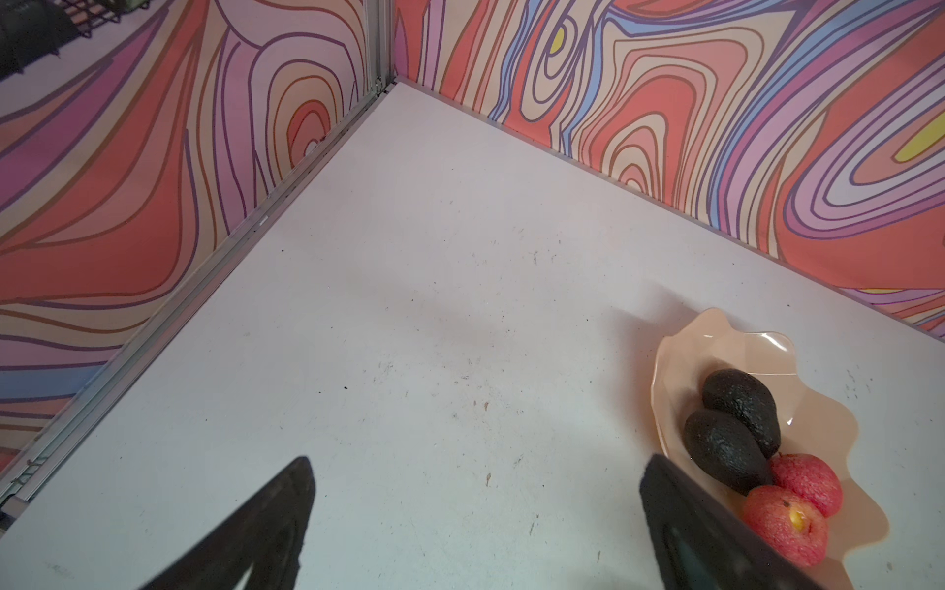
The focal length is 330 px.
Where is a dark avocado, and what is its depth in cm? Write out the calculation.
Position in the image: (716, 437)
Edges: (707, 473), (748, 431)
Apparent size = sqrt((748 - 707)^2 + (473 - 431)^2) = 59 px
True size: about 5.8 cm
Distance = focal length * true size / apparent size = 330 * 5.8 / 59 = 32.4 cm
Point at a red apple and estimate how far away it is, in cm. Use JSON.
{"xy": [779, 515], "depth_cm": 29.7}
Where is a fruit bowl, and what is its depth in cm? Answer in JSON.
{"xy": [818, 423], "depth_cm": 38.3}
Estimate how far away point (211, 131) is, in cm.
34.2
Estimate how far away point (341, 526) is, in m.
0.278
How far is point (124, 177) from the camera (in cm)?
28.4
